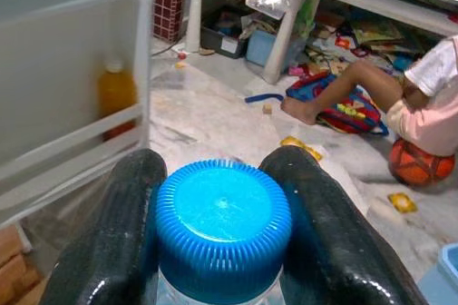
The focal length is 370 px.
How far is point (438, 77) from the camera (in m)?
1.002
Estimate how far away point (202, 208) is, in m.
0.073
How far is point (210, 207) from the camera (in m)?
0.073
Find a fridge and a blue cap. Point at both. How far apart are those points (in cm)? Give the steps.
Fridge: pixel (14, 15), depth ≈ 44.9 cm
Blue cap: pixel (224, 223), depth ≈ 7.0 cm
Offset across the image ≈ 28.0 cm
Depth offset = 44.9 - 7.0 = 37.9 cm
Distance = √(offset across the image² + depth offset²) = √(28.0² + 37.9²) = 47.1 cm
